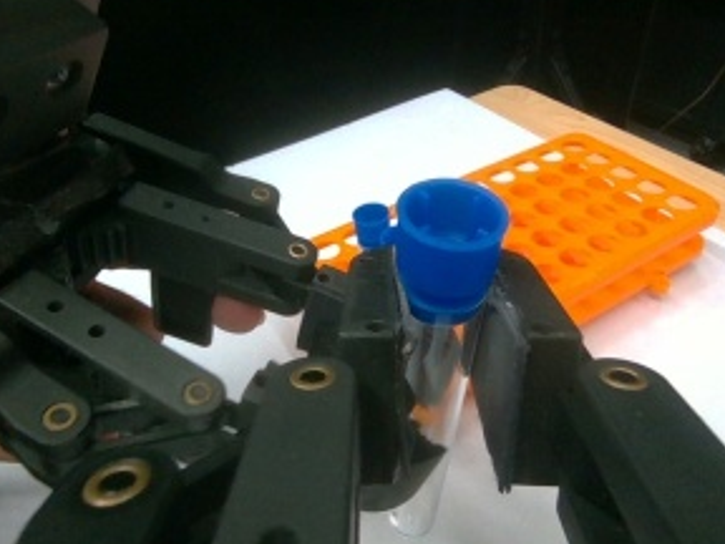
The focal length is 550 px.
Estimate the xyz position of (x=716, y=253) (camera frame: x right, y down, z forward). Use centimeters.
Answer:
(23.8, -1.3, 35.7)

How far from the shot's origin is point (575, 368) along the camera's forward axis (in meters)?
0.070

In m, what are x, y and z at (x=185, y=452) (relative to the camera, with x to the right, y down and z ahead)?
(-0.032, 0.033, 0.102)

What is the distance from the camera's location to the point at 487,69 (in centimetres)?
152.9

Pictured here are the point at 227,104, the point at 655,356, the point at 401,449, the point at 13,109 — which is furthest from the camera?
the point at 227,104

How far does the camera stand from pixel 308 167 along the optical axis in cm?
49.6

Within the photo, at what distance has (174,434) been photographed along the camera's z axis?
0.341 feet

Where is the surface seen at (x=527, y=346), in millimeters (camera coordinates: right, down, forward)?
(21, 10, 71)

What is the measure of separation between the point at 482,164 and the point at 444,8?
1022 mm

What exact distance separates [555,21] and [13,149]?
62.19 inches

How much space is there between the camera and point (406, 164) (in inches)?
18.92

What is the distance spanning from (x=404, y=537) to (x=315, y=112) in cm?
107.4

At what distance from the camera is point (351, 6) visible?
3.762 ft

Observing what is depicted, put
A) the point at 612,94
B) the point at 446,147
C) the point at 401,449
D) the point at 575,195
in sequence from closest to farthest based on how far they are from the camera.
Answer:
the point at 401,449, the point at 575,195, the point at 446,147, the point at 612,94

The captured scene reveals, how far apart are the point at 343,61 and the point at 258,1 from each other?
0.811ft

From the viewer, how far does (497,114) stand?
53.2cm

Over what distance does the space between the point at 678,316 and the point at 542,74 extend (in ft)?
4.443

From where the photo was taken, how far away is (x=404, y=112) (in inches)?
21.99

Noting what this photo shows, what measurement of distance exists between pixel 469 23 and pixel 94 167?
4.756 ft

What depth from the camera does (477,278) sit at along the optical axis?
75 mm

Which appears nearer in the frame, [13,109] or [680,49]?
[13,109]

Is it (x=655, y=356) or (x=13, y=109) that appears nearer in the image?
(x=13, y=109)

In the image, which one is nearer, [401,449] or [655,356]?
[401,449]
